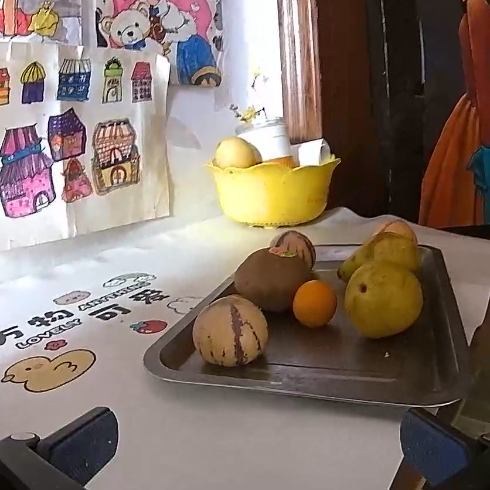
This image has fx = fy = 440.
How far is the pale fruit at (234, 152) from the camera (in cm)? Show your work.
Physical size ≈ 6.3 cm
Edges: (214, 153), (259, 152)
Size in pixels = √((259 − 214)² + (153 − 152)²) = 45 px
Distance from the camera = focal length × physical size / size in pixels = 440 × 6.3 / 45 = 61.6 cm
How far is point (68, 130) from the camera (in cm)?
49.1
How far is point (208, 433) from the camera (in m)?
0.221
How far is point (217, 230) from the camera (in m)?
0.662
